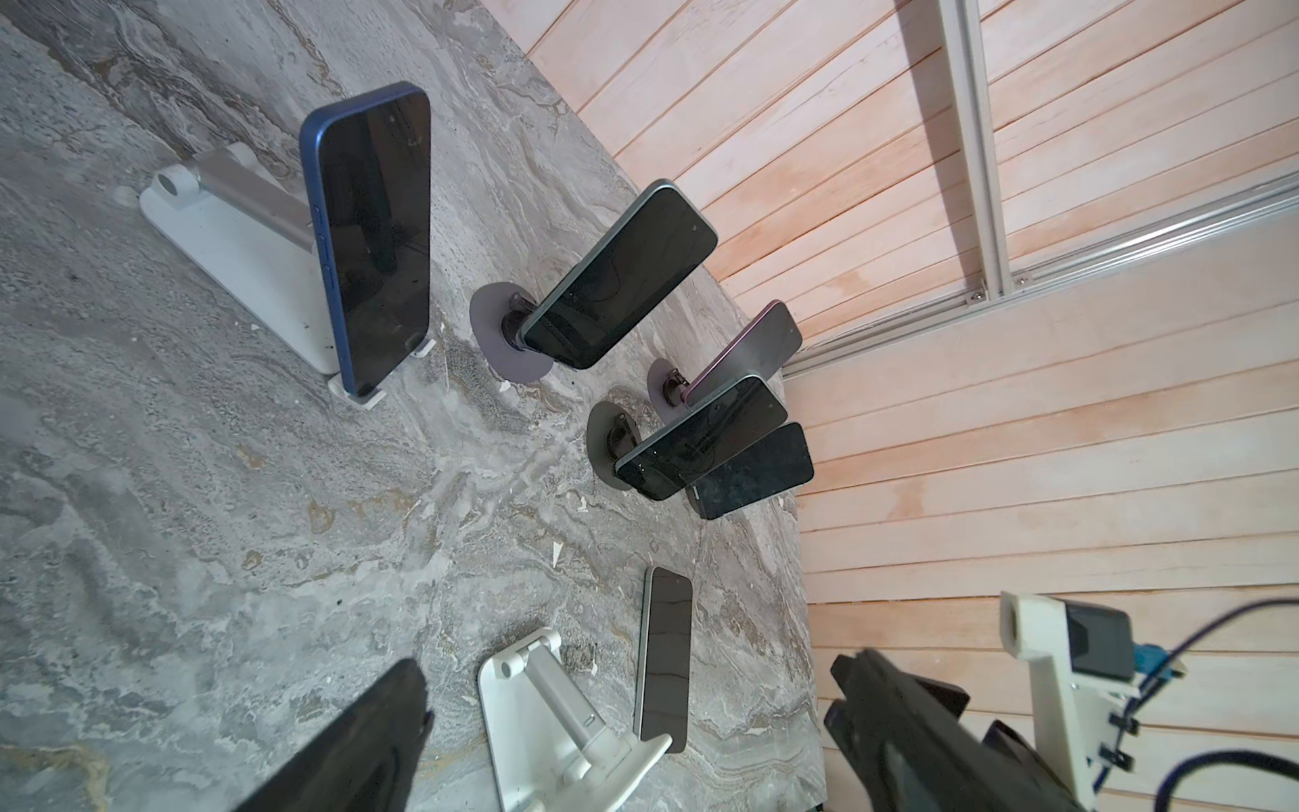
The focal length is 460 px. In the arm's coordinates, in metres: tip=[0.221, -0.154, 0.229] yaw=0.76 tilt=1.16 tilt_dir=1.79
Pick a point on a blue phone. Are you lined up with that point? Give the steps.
Blue phone: pixel (380, 238)
Where the gripper would land if it went straight down: (282, 669)
Offset right in the image ~ -0.033 m (as if seen from straight overhead; perspective puts the point's pixel right of the landing spot)
Offset up in the image ~ 0.176 m
Image right, in the arm's axes = (cos(yaw), sin(yaw)) = (cos(0.76), sin(0.76)) = (0.725, 0.689)
Image up, in the arm's axes = (-sin(yaw), cos(yaw)) = (-0.689, 0.725)
Move = offset right * image right + offset up * image up = -0.033 * (0.725, 0.689) + 0.176 * (-0.689, 0.725) = (-0.145, 0.105) m
Goal = tip + move = (0.221, -0.154) + (-0.145, 0.105) = (0.076, -0.049) m
Length of the move = sqrt((-0.145)**2 + 0.105**2) = 0.179 m
Lined up (within 0.02 m)? 0.179 >= 0.02, so no
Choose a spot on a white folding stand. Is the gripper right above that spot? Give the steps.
White folding stand: pixel (225, 232)
Where the gripper would land if it went straight down: (282, 669)
Offset right in the image ~ -0.082 m
Offset up in the image ~ 0.195 m
Image right, in the arm's axes = (cos(yaw), sin(yaw)) = (cos(0.76), sin(0.76)) = (0.725, 0.689)
Image up, in the arm's axes = (-sin(yaw), cos(yaw)) = (-0.689, 0.725)
Move = offset right * image right + offset up * image up = -0.082 * (0.725, 0.689) + 0.195 * (-0.689, 0.725) = (-0.194, 0.085) m
Goal = tip + move = (0.221, -0.154) + (-0.194, 0.085) = (0.027, -0.069) m
Length of the move = sqrt((-0.194)**2 + 0.085**2) = 0.212 m
Lined up (within 0.02 m)? 0.212 >= 0.02, so no
